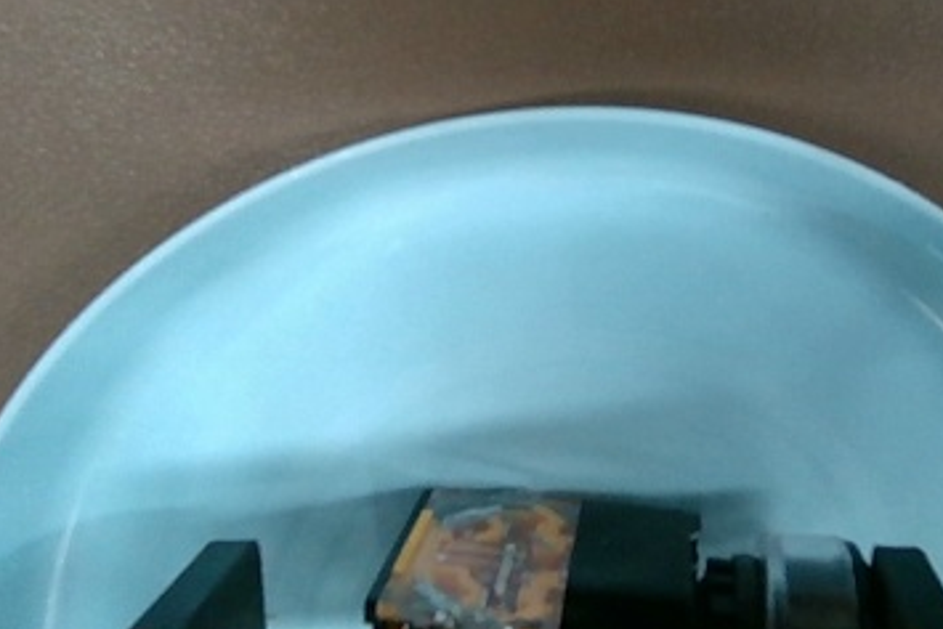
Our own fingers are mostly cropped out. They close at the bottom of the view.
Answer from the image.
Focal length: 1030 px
You point straight at the plate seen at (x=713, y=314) after moving 23 mm right and 48 mm up.
The depth of the plate is 153 mm.
